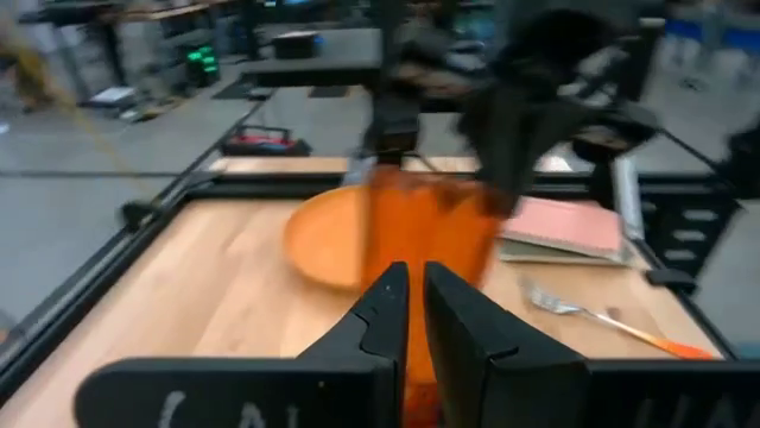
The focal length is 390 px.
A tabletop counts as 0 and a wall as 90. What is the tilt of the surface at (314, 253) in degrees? 4
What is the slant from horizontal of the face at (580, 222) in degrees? 2
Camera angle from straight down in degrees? 57
